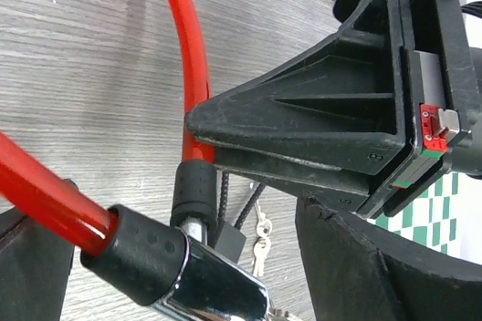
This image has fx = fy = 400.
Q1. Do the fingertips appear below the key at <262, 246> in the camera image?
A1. No.

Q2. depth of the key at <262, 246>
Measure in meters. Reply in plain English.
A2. Measured from the camera, the key at <262, 246> is 0.323 m away.

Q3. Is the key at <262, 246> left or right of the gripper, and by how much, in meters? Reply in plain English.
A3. I need to move sideways to line up with the key at <262, 246>, and the move is 0.055 m right.

